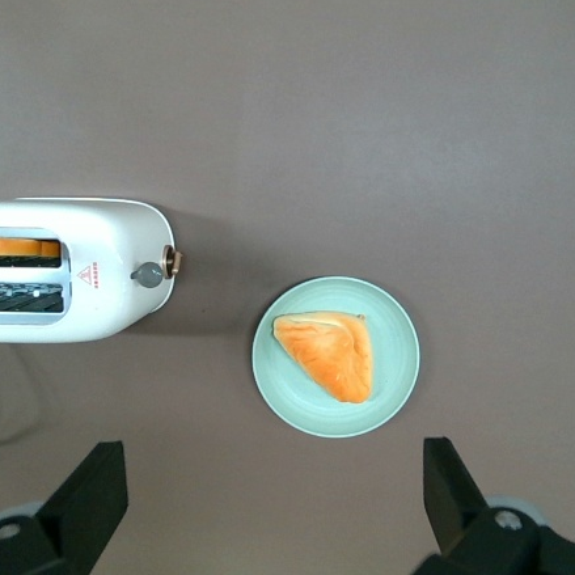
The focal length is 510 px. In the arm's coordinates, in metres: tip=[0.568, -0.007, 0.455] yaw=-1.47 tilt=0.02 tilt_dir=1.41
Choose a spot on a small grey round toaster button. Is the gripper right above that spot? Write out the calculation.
Small grey round toaster button: at (148, 275)
Spot straight below the gripper: (313, 259)
Error right in the image ≈ -0.149 m
Error up in the image ≈ 0.005 m (measured parallel to the ground, though from here the point appears below the landing spot)
Image right, in the arm's axes = (cos(yaw), sin(yaw)) = (cos(-1.47), sin(-1.47)) = (0.101, -0.995)
Image up, in the arm's axes = (-sin(yaw), cos(yaw)) = (0.995, 0.101)
Move = error right × image right + error up × image up = -0.149 × (0.101, -0.995) + 0.005 × (0.995, 0.101) = (-0.010, 0.149) m
Goal = tip + move = (0.568, -0.007) + (-0.010, 0.149) = (0.558, 0.142) m
Distance to move = √((-0.010)² + 0.149²) = 0.149 m
Lined up (within 0.02 m)? 0.149 ≥ 0.02, so no
